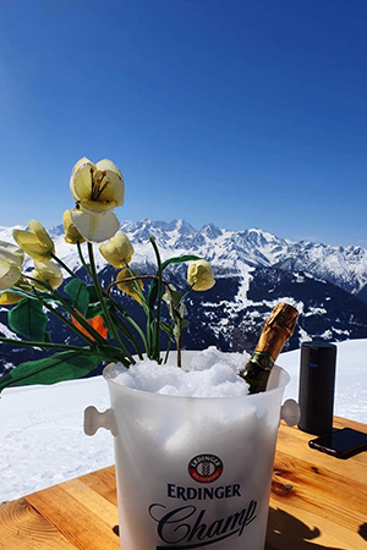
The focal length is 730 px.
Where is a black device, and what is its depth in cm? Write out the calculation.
Pixel: (317, 386)
Edges: (316, 434), (318, 341)
Size in the image = √((318 - 316)² + (434 - 341)²) = 93 px
Actual size ≈ 18.6 cm
Depth = focal length · actual size / size in the image = 730 · 18.6 / 93 = 146.0 cm
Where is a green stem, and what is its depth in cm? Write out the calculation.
Pixel: (159, 300)
Edges: (153, 237), (158, 362)
Size in the image = √((158 - 153)² + (362 - 237)²) = 125 px
Actual size ≈ 16.0 cm
Depth = focal length · actual size / size in the image = 730 · 16.0 / 125 = 93.4 cm
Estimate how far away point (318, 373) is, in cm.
145.6
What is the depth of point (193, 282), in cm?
97.5
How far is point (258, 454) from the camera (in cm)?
81.8
